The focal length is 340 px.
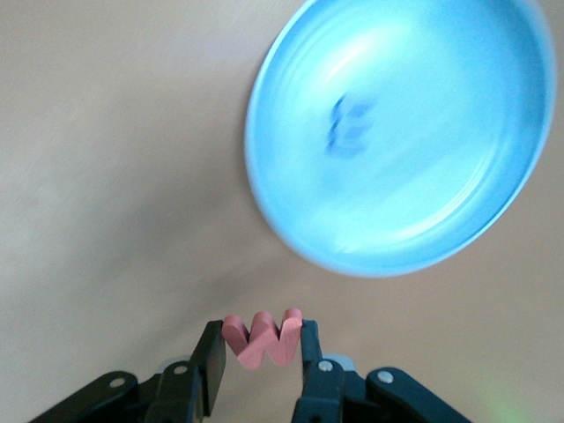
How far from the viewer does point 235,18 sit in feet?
0.65

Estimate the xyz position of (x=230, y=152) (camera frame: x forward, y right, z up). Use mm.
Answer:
(229, -36, 40)

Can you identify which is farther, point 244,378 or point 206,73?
point 244,378

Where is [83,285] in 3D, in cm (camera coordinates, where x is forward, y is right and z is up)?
(25.5, -15.1, -5.5)

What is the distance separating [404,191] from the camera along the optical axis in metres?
0.25

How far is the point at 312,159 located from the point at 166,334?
0.613 ft

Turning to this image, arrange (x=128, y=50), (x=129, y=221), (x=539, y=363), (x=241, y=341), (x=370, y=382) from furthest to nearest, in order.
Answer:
(x=539, y=363)
(x=129, y=221)
(x=128, y=50)
(x=241, y=341)
(x=370, y=382)

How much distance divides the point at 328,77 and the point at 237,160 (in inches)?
3.12

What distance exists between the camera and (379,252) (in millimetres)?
258

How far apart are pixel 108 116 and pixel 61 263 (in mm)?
115

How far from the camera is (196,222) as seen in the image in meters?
0.25

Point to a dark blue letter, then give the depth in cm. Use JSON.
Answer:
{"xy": [351, 126], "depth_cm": 22.4}

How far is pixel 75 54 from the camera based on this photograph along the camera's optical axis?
196 millimetres

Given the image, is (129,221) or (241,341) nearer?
(241,341)

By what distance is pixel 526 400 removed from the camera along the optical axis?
377 millimetres

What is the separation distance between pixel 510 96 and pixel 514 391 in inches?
12.78

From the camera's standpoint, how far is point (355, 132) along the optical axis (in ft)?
0.74

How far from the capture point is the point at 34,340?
26.9cm
